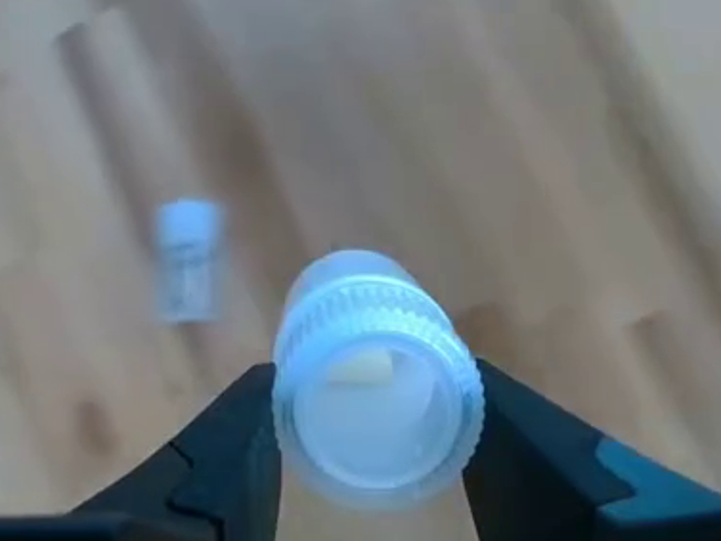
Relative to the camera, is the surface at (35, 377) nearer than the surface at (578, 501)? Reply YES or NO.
NO

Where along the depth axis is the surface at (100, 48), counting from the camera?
Maybe 13.9 in.

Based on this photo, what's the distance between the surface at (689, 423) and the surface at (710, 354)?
Looks like 1.5 in.

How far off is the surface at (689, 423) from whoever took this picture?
That's 13.4 in.

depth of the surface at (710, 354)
Depth: 13.6 in.

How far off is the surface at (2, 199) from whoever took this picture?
Estimated at 13.4 in.

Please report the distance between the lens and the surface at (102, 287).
Approximately 13.3 in.

